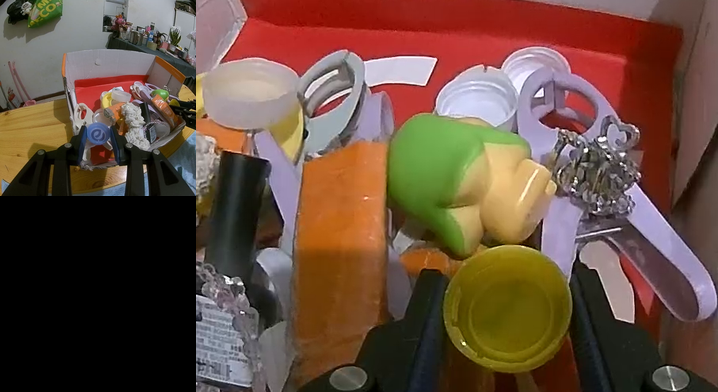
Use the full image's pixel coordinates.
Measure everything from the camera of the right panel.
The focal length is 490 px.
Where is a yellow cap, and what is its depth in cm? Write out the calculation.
Pixel: (510, 316)
Edges: (499, 373), (515, 244)
Size in the image = √((515 − 499)² + (373 − 244)²) = 130 px
Actual size ≈ 3.0 cm
Distance from the camera = focal length × actual size ÷ size in the image = 490 × 3.0 ÷ 130 = 11.3 cm
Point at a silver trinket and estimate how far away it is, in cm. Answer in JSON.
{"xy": [600, 165], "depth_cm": 13.6}
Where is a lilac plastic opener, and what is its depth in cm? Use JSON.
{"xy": [665, 263], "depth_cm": 12.9}
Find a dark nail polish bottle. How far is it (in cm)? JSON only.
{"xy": [230, 257], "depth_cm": 13.1}
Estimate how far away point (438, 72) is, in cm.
24.3
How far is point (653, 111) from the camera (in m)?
0.22
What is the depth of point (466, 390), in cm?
12.2
